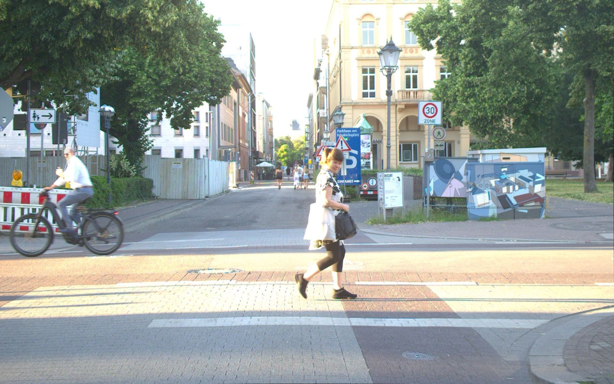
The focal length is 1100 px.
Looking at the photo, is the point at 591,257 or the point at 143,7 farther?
the point at 143,7

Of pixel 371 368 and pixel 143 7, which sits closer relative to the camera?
pixel 371 368

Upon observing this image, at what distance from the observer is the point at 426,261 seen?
1619 cm

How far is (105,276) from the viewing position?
14.7 metres

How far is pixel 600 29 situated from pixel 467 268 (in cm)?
2335

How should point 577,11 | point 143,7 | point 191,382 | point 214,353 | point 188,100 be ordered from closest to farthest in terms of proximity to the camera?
point 191,382, point 214,353, point 143,7, point 577,11, point 188,100

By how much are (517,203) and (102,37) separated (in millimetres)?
10662

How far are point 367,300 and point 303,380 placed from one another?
442 cm

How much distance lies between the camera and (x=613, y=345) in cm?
936

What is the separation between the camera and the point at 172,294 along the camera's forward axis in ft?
42.0

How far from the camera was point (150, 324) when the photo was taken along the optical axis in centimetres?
1059

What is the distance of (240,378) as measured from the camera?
26.2 ft

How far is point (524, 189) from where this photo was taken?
26.7 m

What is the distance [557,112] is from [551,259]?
51036 millimetres

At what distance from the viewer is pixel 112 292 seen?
1319cm

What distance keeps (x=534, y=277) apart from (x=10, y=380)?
8418mm

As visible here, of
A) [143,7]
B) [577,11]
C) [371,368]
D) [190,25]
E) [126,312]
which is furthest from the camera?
[577,11]

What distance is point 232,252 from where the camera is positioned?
18.4 metres

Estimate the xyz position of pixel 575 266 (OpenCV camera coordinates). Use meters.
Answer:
(3.86, 1.11, 15.62)

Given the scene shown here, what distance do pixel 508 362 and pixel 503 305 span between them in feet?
10.5

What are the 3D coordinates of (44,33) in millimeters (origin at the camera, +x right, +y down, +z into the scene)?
(-6101, -3591, 25633)

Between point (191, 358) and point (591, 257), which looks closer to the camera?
point (191, 358)

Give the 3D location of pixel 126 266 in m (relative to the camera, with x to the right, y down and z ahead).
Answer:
(-2.59, 1.13, 15.91)
